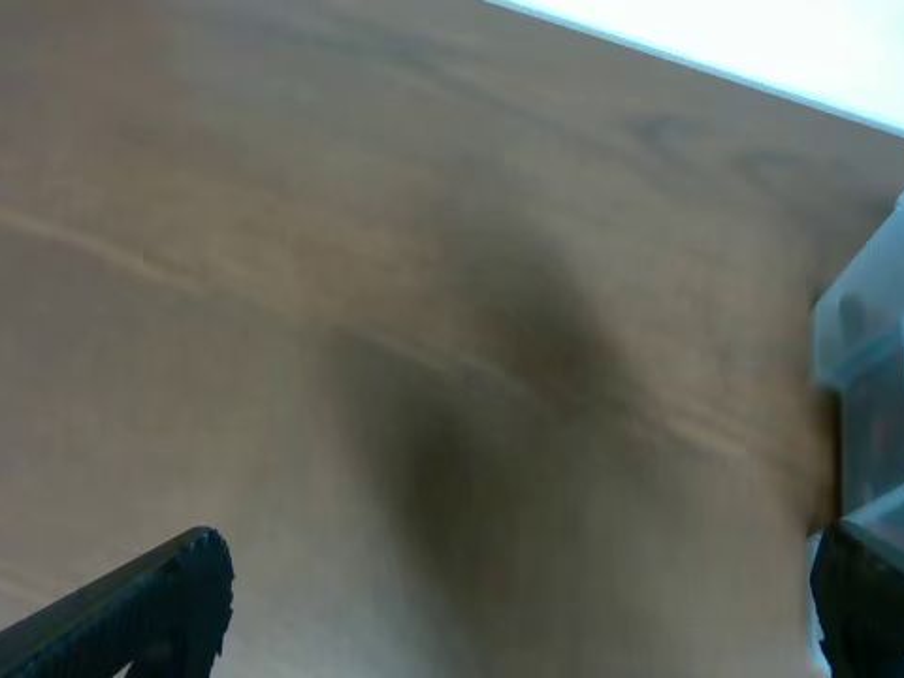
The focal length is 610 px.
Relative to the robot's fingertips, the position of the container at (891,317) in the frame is higher.
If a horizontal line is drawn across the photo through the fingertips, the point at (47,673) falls below it.
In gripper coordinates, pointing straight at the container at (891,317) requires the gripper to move down.
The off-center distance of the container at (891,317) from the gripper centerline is 20.3 centimeters to the right.
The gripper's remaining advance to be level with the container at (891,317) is 22.4 centimeters.
